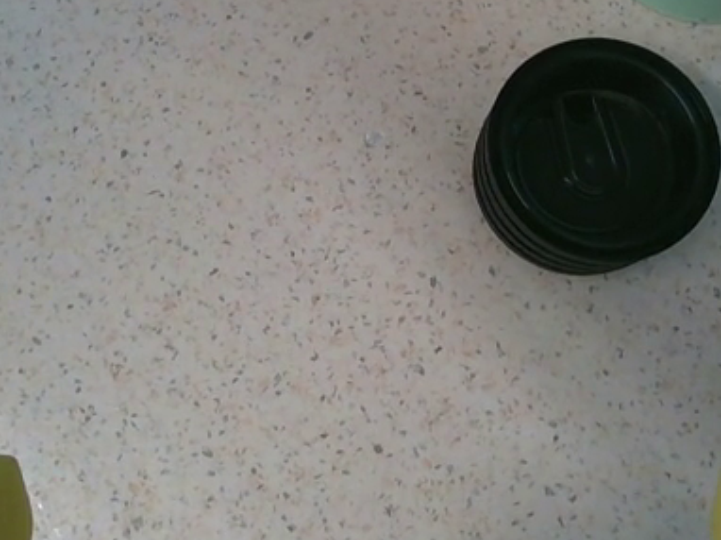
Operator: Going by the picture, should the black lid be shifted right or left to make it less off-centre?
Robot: left
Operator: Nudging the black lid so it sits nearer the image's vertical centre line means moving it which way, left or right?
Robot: left
